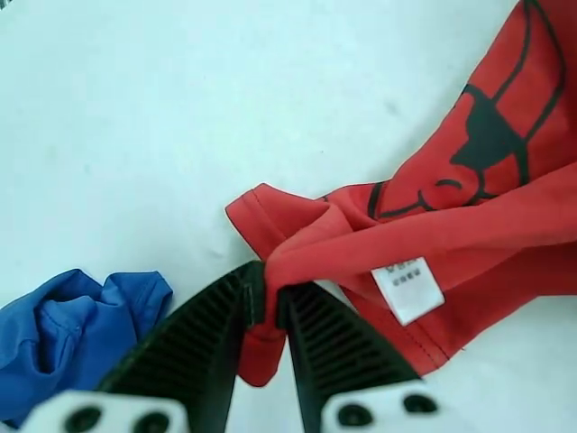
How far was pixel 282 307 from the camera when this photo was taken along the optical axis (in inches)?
4.86

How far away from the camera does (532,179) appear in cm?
16.6

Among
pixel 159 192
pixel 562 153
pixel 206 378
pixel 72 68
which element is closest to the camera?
pixel 206 378

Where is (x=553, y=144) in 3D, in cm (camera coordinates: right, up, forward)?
(10.9, 2.9, 16.8)

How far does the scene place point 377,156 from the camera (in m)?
0.214

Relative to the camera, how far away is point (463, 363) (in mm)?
187

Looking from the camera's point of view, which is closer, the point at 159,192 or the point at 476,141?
the point at 476,141

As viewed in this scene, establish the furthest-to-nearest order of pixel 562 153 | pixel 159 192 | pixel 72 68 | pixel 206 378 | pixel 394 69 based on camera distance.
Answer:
pixel 72 68, pixel 159 192, pixel 394 69, pixel 562 153, pixel 206 378

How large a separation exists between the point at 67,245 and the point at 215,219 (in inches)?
4.80

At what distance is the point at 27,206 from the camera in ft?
1.022

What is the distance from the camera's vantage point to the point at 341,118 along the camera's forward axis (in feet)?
0.737

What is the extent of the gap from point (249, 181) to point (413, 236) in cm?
12.5

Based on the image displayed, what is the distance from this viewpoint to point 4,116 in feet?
1.105

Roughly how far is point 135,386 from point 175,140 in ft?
0.678

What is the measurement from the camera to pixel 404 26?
21.8cm

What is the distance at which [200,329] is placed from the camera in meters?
0.101

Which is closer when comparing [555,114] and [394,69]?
[555,114]

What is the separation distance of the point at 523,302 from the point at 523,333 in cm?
2.4

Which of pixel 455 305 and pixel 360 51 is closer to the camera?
pixel 455 305

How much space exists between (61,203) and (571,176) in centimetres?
30.7

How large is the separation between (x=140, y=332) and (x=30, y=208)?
5.69 inches

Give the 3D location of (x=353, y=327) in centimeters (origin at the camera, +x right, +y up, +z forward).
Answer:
(1.6, -2.7, 10.1)

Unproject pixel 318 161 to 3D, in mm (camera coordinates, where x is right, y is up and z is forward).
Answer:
(17, 30, 226)
